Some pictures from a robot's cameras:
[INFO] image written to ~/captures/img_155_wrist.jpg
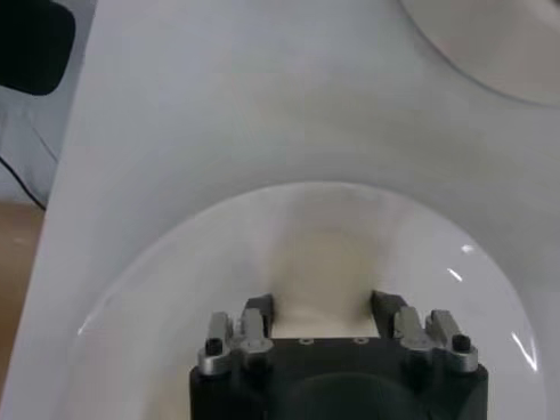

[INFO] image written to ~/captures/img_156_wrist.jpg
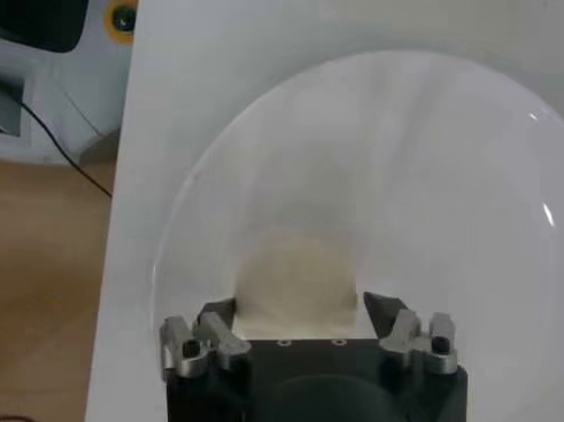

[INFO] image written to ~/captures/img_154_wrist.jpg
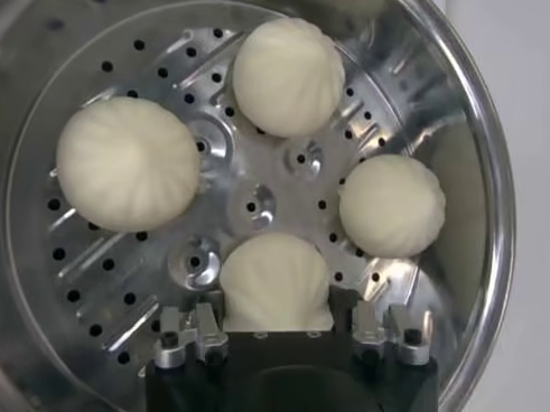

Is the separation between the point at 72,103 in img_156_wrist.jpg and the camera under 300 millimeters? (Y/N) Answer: N.
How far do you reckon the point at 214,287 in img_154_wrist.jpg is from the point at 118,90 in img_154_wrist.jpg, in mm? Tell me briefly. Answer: I'd say 136 millimeters.
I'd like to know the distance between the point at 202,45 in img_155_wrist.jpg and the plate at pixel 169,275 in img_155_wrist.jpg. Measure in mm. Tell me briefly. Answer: Approximately 145 millimeters.
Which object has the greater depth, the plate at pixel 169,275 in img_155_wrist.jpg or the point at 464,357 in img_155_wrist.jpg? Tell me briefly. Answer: It would be the plate at pixel 169,275 in img_155_wrist.jpg.
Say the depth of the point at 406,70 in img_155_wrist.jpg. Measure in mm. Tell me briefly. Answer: 258 millimeters, roughly.
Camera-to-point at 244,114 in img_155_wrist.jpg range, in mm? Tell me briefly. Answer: Looks like 246 millimeters.
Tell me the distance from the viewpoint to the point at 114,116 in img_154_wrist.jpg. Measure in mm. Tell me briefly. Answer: It's 187 millimeters away.
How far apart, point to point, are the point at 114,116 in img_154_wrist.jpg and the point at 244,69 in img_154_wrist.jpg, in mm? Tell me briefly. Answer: roughly 91 millimeters
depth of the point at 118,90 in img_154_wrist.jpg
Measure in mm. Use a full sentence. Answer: The camera is 222 millimeters from the point at 118,90 in img_154_wrist.jpg.
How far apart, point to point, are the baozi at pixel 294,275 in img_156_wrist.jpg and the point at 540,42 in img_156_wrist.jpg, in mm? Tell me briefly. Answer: About 236 millimeters, straight-line.
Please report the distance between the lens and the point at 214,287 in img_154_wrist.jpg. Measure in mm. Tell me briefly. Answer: The point at 214,287 in img_154_wrist.jpg sits about 236 millimeters away.
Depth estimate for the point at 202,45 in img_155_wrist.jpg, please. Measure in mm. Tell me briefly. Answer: I'd estimate 244 millimeters.
